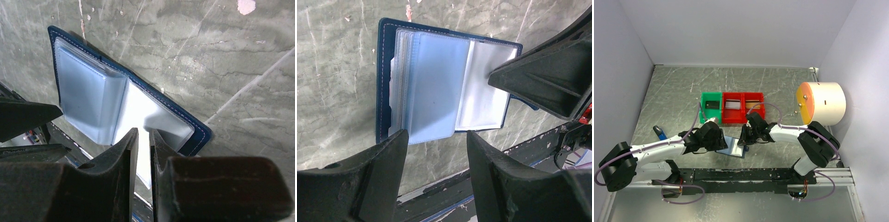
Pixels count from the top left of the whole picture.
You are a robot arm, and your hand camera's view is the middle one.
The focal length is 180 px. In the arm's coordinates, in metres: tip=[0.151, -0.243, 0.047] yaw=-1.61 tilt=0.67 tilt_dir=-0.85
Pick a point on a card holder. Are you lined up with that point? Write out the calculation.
Card holder: at (383, 92)
Spot straight below the gripper: (433, 124)
Error right in the image ≈ -0.036 m
Error up in the image ≈ 0.031 m
Image right, in the arm's axes = (cos(yaw), sin(yaw)) = (cos(-1.61), sin(-1.61)) = (-0.039, -0.999)
Image up, in the arm's axes = (-sin(yaw), cos(yaw)) = (0.999, -0.039)
Move = error right · image right + error up · image up = -0.036 · (-0.039, -0.999) + 0.031 · (0.999, -0.039) = (0.032, 0.035) m
Target = tip + move = (0.151, -0.243) + (0.032, 0.035) = (0.183, -0.208) m
Distance to move = √(0.032² + 0.035²) = 0.047 m
Lined up (within 0.02 m)? 0.047 ≥ 0.02, so no
